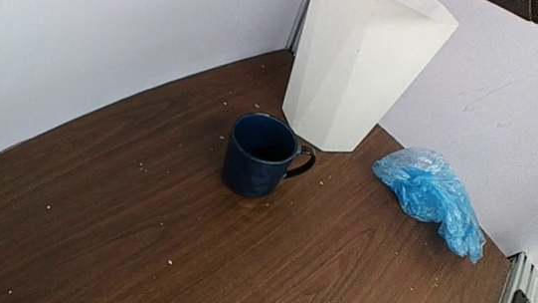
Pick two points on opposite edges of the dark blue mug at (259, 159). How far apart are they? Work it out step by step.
Physical size ≈ 11.5 cm
Edges: (233, 190), (288, 127)
Apparent size = √((288 - 233)² + (190 - 127)²) = 84 px
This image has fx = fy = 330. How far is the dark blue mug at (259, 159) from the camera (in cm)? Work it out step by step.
Distance = focal length × physical size / apparent size = 330 × 11.5 / 84 = 45.2 cm
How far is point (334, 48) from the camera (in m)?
0.405
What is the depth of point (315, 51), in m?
0.436
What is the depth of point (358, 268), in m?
0.438
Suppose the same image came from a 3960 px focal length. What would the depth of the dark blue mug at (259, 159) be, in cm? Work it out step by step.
Distance = focal length × physical size / apparent size = 3960 × 11.5 / 84 = 542.1 cm
